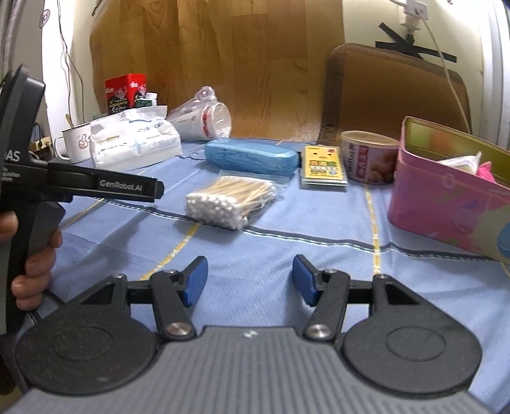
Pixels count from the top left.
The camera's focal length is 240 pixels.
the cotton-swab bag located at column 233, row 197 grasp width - 69 millimeters
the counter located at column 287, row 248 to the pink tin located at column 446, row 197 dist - 148 millimeters
